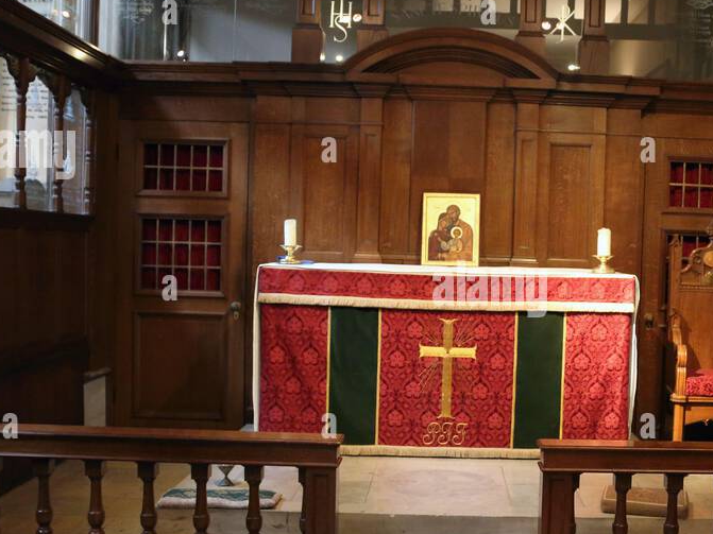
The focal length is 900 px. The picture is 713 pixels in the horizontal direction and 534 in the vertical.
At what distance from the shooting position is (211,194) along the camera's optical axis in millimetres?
6853

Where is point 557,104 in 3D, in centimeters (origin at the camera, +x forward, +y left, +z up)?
(644, -144, 116)

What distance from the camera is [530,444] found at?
5169mm

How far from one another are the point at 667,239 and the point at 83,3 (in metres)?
4.44

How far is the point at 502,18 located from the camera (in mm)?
6605

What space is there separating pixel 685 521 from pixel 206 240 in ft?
13.4

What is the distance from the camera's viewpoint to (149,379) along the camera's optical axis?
6.84m

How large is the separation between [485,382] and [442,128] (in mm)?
2087

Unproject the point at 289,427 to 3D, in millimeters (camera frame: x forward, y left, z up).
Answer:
(5315, 382, -936)

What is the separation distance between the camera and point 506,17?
660 centimetres

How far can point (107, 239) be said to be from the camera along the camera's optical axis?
6761 millimetres

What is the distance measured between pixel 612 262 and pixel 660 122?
1091 mm

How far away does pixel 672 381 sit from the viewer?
6151 mm

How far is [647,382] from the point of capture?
646cm

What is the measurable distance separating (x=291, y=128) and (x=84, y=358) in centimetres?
212

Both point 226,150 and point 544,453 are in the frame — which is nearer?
point 544,453

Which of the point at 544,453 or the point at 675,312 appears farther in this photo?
the point at 675,312

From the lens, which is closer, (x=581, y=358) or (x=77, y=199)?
(x=581, y=358)

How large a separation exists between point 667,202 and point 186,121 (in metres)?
3.55

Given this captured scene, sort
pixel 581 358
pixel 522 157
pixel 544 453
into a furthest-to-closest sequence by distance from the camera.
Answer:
pixel 522 157 > pixel 581 358 > pixel 544 453

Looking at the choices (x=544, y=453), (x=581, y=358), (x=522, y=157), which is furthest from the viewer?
(x=522, y=157)

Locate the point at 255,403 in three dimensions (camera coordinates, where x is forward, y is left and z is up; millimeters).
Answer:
(5279, 568, -790)

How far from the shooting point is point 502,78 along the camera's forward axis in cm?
637
